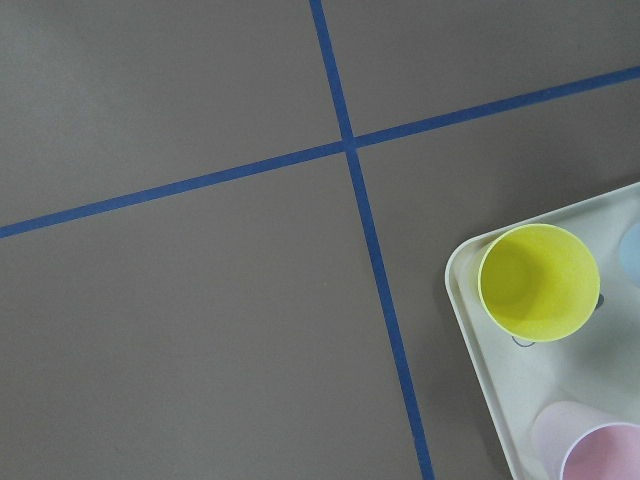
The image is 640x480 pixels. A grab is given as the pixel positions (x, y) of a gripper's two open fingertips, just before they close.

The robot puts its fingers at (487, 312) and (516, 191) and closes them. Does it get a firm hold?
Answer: No

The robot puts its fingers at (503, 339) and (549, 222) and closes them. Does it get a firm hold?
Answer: Yes

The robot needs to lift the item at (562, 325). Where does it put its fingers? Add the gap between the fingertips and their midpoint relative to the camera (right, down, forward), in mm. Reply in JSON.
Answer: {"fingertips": [[517, 344], [532, 219]], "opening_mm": 90, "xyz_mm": [146, 28, 332]}

